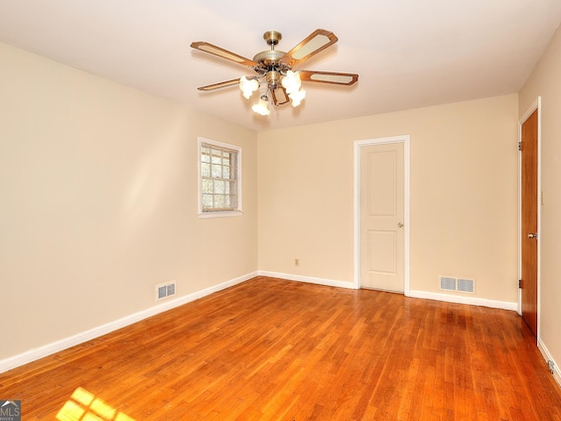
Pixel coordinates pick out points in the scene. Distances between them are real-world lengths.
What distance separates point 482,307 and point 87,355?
421cm

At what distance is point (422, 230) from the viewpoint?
4.18m

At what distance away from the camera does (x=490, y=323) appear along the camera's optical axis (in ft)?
10.9

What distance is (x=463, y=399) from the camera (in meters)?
2.03

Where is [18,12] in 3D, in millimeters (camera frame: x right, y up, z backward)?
(-1696, 1281, -2008)

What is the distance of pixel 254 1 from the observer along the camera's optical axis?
191 centimetres

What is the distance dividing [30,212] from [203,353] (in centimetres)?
183

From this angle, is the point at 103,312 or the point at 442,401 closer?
the point at 442,401

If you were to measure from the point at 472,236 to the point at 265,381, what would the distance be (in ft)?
10.2

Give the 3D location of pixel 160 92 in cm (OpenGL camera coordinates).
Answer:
(-135, 132, -350)

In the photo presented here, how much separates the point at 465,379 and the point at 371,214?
255 centimetres

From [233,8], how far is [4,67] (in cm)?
188

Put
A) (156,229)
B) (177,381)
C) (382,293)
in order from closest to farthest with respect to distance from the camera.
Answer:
1. (177,381)
2. (156,229)
3. (382,293)

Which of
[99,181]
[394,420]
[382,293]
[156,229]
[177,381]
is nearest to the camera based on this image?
[394,420]

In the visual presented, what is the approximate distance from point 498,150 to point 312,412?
3554 millimetres

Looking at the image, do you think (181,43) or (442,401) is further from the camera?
(181,43)

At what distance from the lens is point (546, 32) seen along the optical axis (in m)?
2.31

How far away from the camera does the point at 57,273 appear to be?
2.71m

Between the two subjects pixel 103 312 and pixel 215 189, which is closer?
pixel 103 312

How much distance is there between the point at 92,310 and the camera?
298cm

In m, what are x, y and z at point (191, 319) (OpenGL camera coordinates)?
(-0.99, -1.20, -3.45)

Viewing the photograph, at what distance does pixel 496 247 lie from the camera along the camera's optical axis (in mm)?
3769

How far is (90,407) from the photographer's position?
6.40 feet
